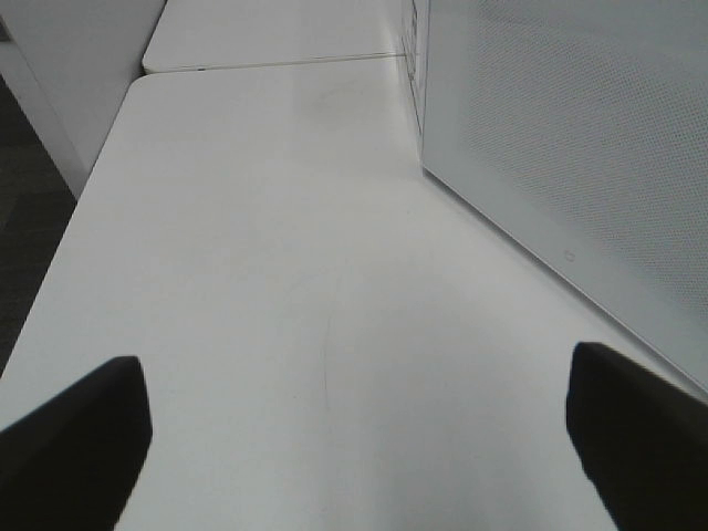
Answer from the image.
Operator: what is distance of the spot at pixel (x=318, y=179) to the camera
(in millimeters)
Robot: 542 mm
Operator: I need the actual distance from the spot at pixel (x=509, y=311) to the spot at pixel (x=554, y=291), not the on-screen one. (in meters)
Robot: 0.042 m
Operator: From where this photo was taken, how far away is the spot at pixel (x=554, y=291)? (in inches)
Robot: 17.1 in
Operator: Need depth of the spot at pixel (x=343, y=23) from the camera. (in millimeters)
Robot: 745 mm
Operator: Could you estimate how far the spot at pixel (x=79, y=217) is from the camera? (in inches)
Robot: 20.8 in
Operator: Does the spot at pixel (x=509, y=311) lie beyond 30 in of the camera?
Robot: no
